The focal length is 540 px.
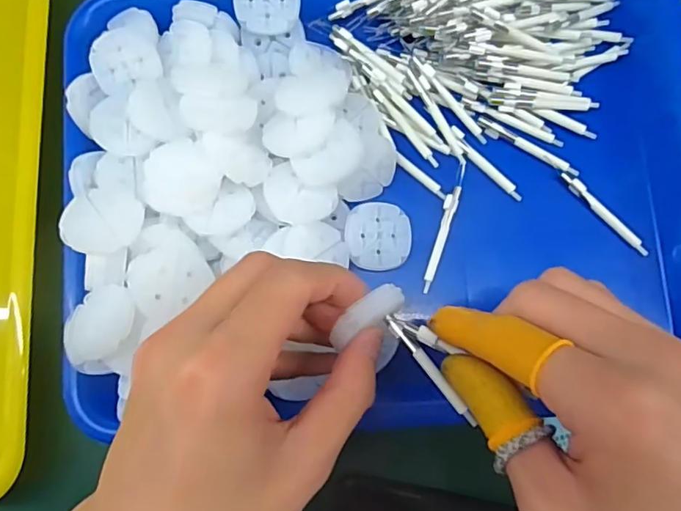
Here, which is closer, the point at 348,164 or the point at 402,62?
the point at 348,164

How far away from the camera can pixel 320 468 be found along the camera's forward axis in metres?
0.199

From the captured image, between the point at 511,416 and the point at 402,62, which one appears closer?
the point at 511,416

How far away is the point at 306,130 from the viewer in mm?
261

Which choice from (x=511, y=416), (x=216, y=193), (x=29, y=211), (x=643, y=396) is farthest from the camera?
(x=29, y=211)

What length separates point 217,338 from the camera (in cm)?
17.3

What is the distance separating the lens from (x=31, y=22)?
0.986ft

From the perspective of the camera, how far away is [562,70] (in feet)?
0.983

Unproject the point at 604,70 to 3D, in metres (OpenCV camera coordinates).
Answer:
(0.144, -0.101, 0.301)

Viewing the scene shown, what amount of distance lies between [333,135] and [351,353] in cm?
10.8

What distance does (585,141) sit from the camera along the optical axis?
0.296 metres

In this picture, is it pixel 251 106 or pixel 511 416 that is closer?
pixel 511 416

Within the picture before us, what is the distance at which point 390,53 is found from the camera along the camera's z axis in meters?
0.304

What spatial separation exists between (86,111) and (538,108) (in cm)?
23.9

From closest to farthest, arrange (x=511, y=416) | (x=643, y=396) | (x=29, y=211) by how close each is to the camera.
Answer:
(x=643, y=396) < (x=511, y=416) < (x=29, y=211)

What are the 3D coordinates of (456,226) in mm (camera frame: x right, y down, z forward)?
(62, -15, 293)

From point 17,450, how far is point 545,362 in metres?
0.251

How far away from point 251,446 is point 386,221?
150mm

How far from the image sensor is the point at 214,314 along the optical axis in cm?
18.6

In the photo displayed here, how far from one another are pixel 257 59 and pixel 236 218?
0.092m

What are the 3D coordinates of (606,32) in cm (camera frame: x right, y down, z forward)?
(14.5, -12.2, 30.1)

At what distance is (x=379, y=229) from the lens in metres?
0.285

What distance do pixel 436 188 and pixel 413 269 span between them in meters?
0.046
